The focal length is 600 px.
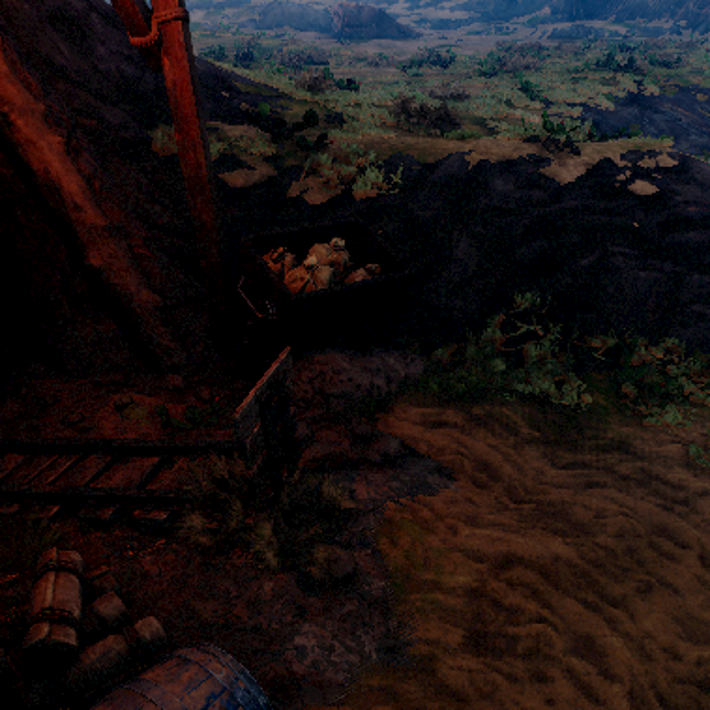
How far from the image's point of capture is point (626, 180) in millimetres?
8519

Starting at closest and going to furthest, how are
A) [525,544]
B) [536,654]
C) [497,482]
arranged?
[536,654] → [525,544] → [497,482]

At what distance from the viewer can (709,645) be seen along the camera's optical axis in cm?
324

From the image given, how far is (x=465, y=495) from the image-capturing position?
15.3ft

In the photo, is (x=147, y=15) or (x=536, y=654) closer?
(x=536, y=654)

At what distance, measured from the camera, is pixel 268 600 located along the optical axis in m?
3.32

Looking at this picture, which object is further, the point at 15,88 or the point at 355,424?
the point at 15,88

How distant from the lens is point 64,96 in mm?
7208

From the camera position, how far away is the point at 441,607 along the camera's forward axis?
3.41 m

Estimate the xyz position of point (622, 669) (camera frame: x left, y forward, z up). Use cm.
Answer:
(-143, 308, -170)

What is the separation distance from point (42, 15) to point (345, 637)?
8335 mm

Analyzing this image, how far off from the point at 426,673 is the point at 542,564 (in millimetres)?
1234

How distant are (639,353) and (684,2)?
170 feet

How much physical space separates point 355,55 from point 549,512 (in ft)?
115

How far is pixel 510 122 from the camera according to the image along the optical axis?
14087 mm

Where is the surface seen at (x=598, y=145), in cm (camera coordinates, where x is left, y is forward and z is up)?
(-350, 928, 294)

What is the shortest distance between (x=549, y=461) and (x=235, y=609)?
3.15m

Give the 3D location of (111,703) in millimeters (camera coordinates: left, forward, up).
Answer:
(926, 2092, -1328)

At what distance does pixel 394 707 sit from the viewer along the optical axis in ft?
8.99

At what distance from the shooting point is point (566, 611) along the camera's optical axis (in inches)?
138

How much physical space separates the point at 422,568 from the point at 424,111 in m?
9.87

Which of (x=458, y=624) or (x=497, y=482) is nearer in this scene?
(x=458, y=624)

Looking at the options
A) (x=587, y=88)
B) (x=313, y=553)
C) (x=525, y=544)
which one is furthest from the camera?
(x=587, y=88)
